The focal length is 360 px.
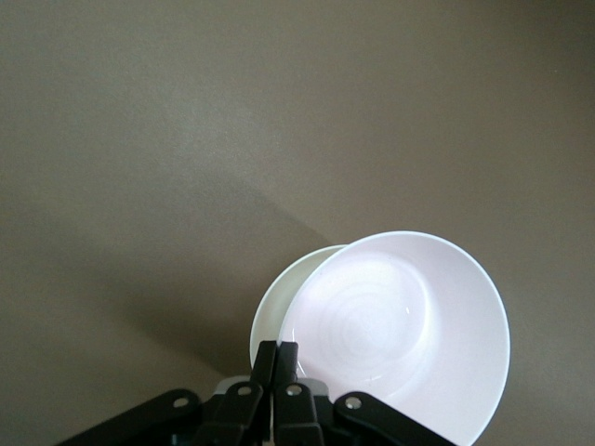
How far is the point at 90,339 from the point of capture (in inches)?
9.13

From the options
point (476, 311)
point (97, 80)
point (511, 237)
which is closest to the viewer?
point (476, 311)

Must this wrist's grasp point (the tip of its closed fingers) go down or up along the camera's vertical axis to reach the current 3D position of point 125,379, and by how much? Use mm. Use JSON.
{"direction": "down", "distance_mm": 39}

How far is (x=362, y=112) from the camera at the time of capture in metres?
0.267

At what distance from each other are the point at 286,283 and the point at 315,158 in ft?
0.301

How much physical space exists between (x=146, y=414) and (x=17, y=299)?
17.8 centimetres

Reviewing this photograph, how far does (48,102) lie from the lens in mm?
224

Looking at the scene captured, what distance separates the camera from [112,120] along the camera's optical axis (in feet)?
0.760

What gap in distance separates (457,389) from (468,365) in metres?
0.013

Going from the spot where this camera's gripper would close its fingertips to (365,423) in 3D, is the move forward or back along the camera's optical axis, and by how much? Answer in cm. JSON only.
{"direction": "back", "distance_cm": 6.4}

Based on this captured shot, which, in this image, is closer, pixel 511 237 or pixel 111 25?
pixel 111 25

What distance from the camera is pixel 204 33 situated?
243 millimetres

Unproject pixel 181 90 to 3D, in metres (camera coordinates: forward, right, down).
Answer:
(0.240, -0.079, -0.091)

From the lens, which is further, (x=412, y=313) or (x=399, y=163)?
(x=399, y=163)

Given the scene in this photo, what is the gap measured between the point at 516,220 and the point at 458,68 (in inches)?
5.18

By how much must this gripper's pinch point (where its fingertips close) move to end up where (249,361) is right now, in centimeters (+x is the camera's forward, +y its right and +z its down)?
(8.9, -2.5, 3.3)

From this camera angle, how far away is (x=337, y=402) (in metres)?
0.110

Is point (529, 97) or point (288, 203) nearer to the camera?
point (288, 203)

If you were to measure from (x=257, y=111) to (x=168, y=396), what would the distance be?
19.4cm

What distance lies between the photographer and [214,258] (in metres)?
0.247

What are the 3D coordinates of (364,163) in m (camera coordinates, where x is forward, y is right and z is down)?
(0.268, 0.048, -0.047)

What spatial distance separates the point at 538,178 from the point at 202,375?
1.003 ft

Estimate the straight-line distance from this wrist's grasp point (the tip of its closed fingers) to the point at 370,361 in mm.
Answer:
70

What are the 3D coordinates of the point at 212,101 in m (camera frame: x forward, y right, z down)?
(0.245, -0.060, -0.085)

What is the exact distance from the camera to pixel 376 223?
0.889ft

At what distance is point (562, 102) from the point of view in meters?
0.300

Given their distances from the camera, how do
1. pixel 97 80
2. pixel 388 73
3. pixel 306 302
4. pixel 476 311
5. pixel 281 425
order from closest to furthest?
1. pixel 281 425
2. pixel 476 311
3. pixel 306 302
4. pixel 97 80
5. pixel 388 73
